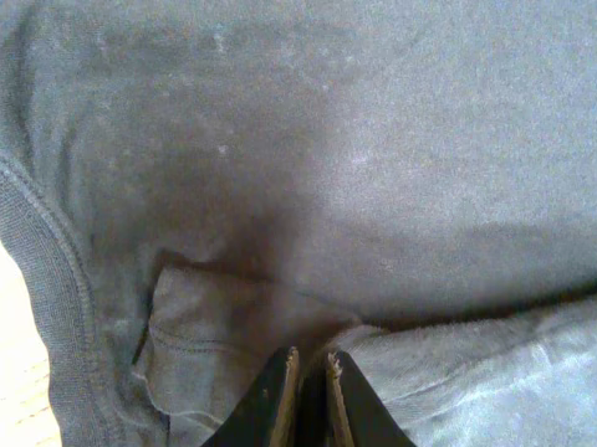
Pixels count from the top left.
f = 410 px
Let me check the distance from pixel x=576, y=421 to pixel x=550, y=297. Use cm.
5.5 cm

Estimate depth: pixel x=550, y=126. Use cm.
15.0 cm

Depth reading at pixel x=550, y=297 in cm?
15.9 cm

Is distance camera to pixel x=366, y=114 smaller than 8 cm? True or false?
false

What's the 3D distance pixel x=404, y=39 to pixel x=162, y=309 in cm?
13.0 cm

What distance is pixel x=576, y=421 from the camera at in cm?
16.2 cm

What is the depth value of pixel x=404, y=39 in cm?
14.2 cm

Please verify whether the lens is less than 30 cm from pixel x=35, y=247. True or false?
true

